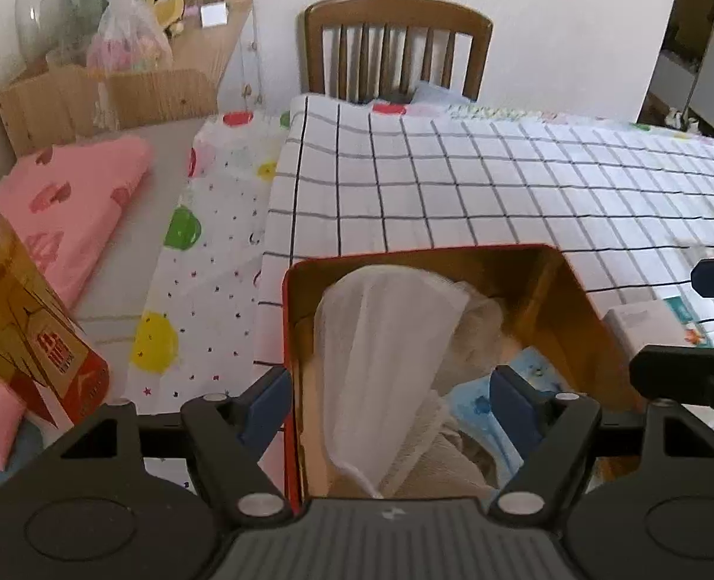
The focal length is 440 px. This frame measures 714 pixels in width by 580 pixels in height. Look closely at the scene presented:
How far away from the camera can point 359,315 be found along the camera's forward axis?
231 mm

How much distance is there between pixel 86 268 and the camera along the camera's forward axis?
33.0 centimetres

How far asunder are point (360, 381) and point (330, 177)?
0.26 metres

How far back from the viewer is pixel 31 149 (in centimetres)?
48.9

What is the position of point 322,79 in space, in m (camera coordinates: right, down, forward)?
(-0.094, -0.531, 1.036)

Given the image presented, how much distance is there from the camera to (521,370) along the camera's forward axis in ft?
0.82

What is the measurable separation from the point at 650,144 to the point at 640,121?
2.26 m

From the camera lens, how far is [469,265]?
0.29 meters

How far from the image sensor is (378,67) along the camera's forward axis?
103.9 cm

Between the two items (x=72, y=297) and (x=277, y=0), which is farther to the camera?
(x=277, y=0)

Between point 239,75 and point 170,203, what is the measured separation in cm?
45.5

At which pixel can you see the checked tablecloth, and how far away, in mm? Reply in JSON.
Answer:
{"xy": [515, 182], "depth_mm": 423}

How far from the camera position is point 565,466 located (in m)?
0.07

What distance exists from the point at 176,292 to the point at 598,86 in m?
1.40

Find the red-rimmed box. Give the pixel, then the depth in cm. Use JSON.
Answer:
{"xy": [574, 289], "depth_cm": 25.7}

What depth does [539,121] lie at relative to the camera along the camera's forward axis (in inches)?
20.27

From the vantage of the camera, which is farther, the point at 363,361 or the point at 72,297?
the point at 72,297

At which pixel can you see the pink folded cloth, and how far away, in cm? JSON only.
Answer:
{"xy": [71, 194], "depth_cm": 38.1}

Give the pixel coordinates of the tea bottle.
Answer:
(0, 300)

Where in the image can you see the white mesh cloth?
(379, 348)

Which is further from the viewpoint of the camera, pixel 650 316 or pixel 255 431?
pixel 650 316

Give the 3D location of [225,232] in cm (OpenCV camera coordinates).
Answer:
(-11.4, -4.9, 37.3)
